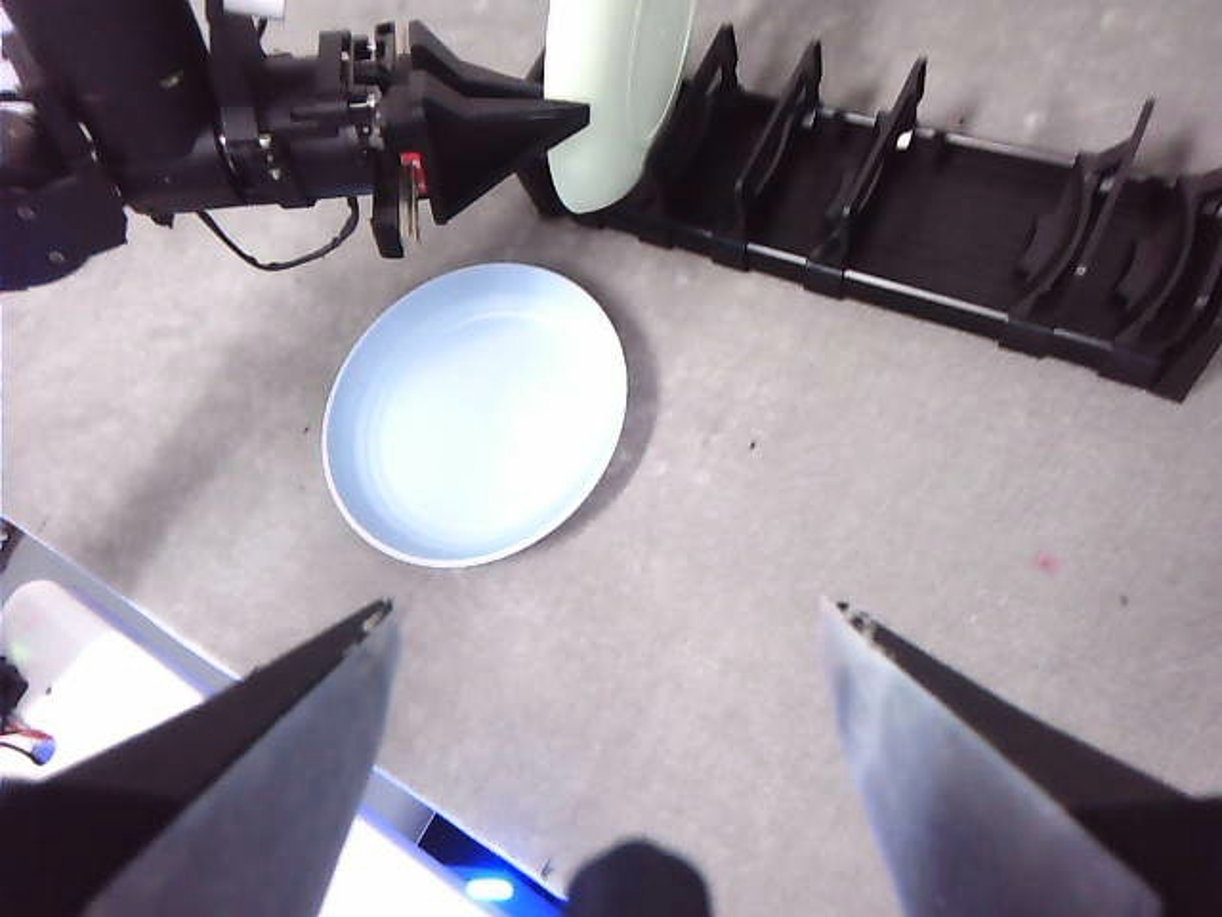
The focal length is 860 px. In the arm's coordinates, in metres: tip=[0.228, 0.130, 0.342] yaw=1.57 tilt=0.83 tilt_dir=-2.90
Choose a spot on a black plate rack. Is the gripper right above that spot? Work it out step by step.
Black plate rack: pixel (1079, 258)
Spot straight below the gripper: (788, 782)
Gap right in the picture ≈ 0.168 m
Gap up in the picture ≈ 0.244 m
Picture right, in the arm's axes = (cos(yaw), sin(yaw)) = (cos(1.57), sin(1.57)) = (0.001, 1.000)
Picture up, in the arm's axes = (-sin(yaw), cos(yaw)) = (-1.000, 0.001)
Move = gap right × picture right + gap up × picture up = 0.168 × (0.001, 1.000) + 0.244 × (-1.000, 0.001) = (-0.244, 0.168) m
Goal = tip + move = (0.228, 0.130) + (-0.244, 0.168) = (-0.016, 0.298) m
Distance to move = √((-0.244)² + 0.168²) = 0.296 m
Lined up (within 0.02 m)? 0.296 ≥ 0.02, so no
